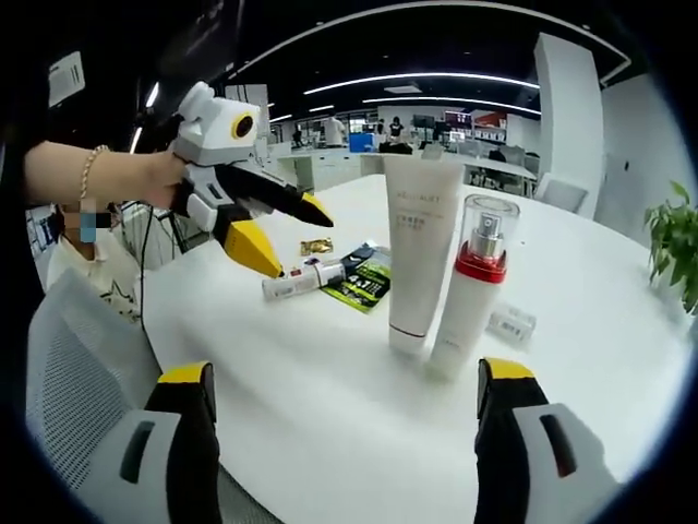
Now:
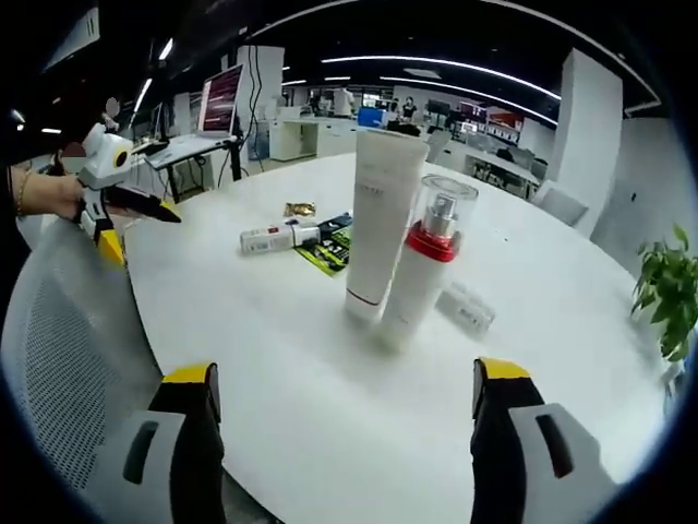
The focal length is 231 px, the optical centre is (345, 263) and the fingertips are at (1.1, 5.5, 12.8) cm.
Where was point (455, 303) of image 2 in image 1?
[497, 318]
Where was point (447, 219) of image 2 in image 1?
[493, 239]
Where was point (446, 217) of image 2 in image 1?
[492, 237]
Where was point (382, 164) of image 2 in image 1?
[417, 191]
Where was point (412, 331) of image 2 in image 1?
[465, 358]
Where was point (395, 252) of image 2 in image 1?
[440, 280]
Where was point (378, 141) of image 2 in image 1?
[410, 168]
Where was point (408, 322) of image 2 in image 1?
[460, 350]
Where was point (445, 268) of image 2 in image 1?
[497, 288]
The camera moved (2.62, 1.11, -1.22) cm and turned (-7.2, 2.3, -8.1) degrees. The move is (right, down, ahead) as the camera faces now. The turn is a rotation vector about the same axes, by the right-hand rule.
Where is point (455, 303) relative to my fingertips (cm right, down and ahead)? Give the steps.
Same point in image 1: (497, 318)
Lens distortion: too large to triangulate
Depth ≈ 25.4 cm
Right of the camera ≈ 13.3 cm
Down from the camera ≈ 4.9 cm
From the fingertips = (right, down, depth) - fingertips = (13.3, 4.9, 25.4) - (1.1, 5.5, 12.8) = (12.2, -0.6, 12.6) cm
Between the fingers? no
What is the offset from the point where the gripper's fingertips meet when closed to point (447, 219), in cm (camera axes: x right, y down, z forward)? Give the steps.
Same point in image 1: (493, 239)
Lens distortion: too large to triangulate
Depth ≈ 14.1 cm
Right of the camera ≈ 6.8 cm
Down from the camera ≈ -2.9 cm
From the fingertips = (right, down, depth) - fingertips = (6.8, -2.9, 14.1) - (1.1, 5.5, 12.8) = (5.7, -8.4, 1.3) cm
Between the fingers? no
